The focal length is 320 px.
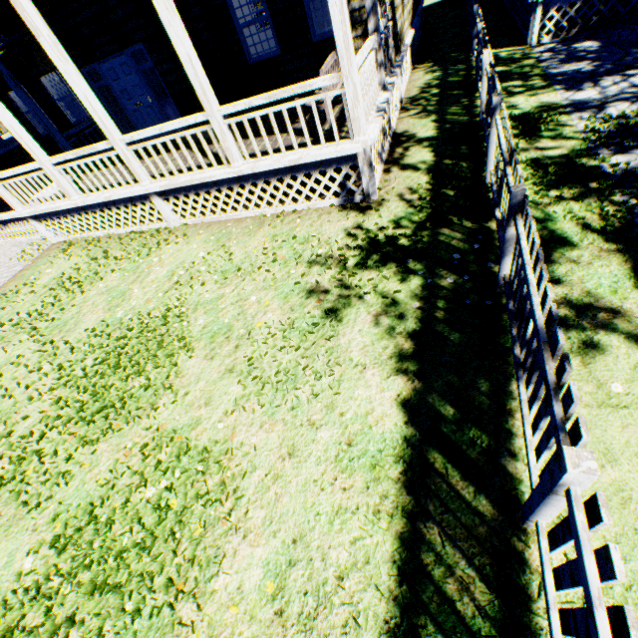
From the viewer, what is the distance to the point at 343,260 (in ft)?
16.7

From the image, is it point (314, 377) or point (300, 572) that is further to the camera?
point (314, 377)

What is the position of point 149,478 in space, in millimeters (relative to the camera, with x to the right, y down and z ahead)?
(-1900, 1789, 3566)

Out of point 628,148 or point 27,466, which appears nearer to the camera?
point 27,466

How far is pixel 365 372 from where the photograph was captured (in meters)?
3.68

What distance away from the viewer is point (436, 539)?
8.19 feet

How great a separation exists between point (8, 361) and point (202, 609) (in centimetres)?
623

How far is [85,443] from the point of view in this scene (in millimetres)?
4180

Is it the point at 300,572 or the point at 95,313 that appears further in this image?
the point at 95,313

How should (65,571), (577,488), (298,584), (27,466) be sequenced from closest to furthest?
(577,488) → (298,584) → (65,571) → (27,466)

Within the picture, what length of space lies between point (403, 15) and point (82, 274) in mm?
11069

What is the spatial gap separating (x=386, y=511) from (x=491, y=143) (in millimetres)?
5281

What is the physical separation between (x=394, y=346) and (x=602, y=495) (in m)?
2.46

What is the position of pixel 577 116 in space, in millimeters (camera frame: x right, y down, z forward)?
(4881, -3828, 6020)

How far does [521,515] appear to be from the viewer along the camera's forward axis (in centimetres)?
240

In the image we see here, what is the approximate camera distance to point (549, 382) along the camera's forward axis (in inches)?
77.3

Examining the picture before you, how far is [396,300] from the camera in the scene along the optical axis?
4.27 metres

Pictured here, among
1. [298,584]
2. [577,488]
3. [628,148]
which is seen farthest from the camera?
[628,148]

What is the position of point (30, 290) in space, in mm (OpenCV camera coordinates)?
(-7234, -712, 7996)

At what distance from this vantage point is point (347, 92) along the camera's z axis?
484 cm

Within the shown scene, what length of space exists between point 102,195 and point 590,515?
9908 millimetres

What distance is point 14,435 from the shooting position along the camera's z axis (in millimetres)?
4668

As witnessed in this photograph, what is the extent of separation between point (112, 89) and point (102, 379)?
963 centimetres
